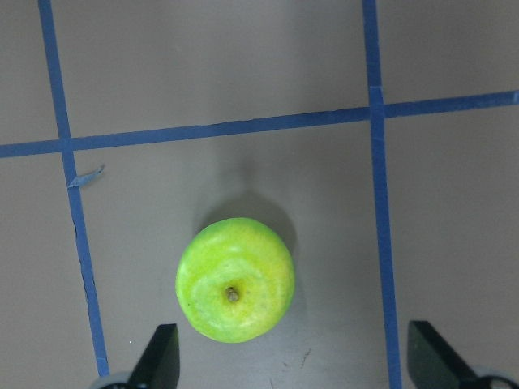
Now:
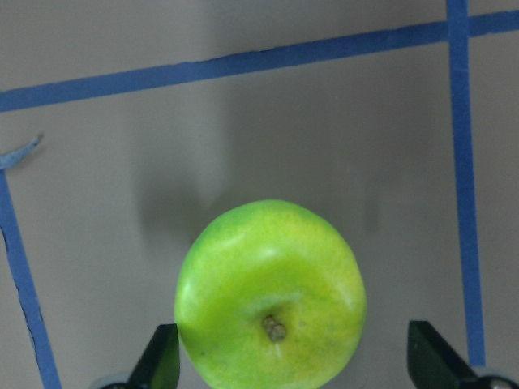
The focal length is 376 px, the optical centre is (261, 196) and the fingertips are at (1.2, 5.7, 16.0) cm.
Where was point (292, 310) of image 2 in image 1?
[242, 284]
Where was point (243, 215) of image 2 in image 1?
[220, 226]
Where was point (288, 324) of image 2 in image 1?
[240, 293]
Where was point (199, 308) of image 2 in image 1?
[188, 278]
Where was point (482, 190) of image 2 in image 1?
[395, 221]
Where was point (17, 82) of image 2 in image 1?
[92, 132]
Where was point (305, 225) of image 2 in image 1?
[254, 235]
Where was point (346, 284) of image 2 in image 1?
[275, 271]
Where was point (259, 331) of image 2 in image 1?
[223, 295]
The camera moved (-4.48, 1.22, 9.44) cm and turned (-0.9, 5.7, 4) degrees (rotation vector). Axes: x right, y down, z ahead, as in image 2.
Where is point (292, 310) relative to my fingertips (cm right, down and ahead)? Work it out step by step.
In image 1: (242, 284)
Lens distortion: small
With the camera's turn undone = (242, 284) rotated by (0.9, -5.7, -4) degrees = (210, 281)
Disparity in x = 210 − 292 = -82 px
Pixels from centre = 210 − 261 = -51 px
Depth = (focal length × move right − pixels from centre × move ahead) ÷ disparity = (376 × (-4.48) − (-51) × 9.44) ÷ (-82) = (-1684.48 − (-481.44)) ÷ (-82) = -1203.04 ÷ (-82) = 14.7 cm
Right of the camera = (x − centre x) × depth ÷ focal length = (292 − 261) × 14.7 ÷ 376 = 1.2 cm
Down from the camera = (y − centre y) × depth ÷ focal length = (310 − 196) × 14.7 ÷ 376 = 4.5 cm
From the fingertips = (right, down, depth) − fingertips = (1.2, 4.5, 14.7) − (1.2, 5.7, 16.0) = (0.0, -1.2, -1.3) cm
Would the fingertips close on that exact spot? maybe
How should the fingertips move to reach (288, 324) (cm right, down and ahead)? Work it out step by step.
In image 1: (240, 293)
Lens distortion: small
With the camera's turn undone = (240, 293) rotated by (0.9, -5.7, -4) degrees = (209, 290)
Disparity in x = 209 − 288 = -79 px
Pixels from centre = 209 − 261 = -52 px
Depth = (focal length × move right − pixels from centre × move ahead) ÷ disparity = (376 × (-4.48) − (-52) × 9.44) ÷ (-79) = (-1684.48 − (-490.88)) ÷ (-79) = -1193.6 ÷ (-79) = 15.1 cm
Right of the camera = (x − centre x) × depth ÷ focal length = (288 − 261) × 15.1 ÷ 376 = 1.1 cm
Down from the camera = (y − centre y) × depth ÷ focal length = (324 − 196) × 15.1 ÷ 376 = 5.1 cm
From the fingertips = (right, down, depth) − fingertips = (1.1, 5.1, 15.1) − (1.2, 5.7, 16.0) = (-0.1, -0.6, -0.9) cm
Would the fingertips close on that exact spot? yes
